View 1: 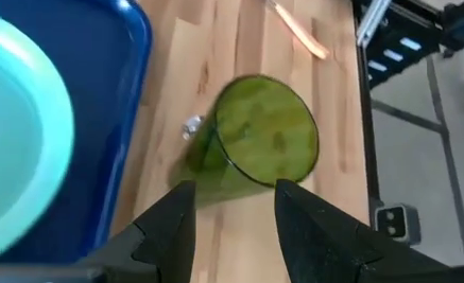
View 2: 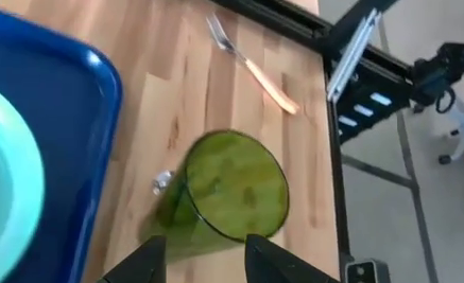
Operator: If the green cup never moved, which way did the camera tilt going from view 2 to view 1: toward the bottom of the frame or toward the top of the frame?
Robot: Toward the bottom of the frame.
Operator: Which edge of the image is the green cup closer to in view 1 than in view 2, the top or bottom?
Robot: Top.
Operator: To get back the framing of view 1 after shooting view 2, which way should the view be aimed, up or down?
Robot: Down.
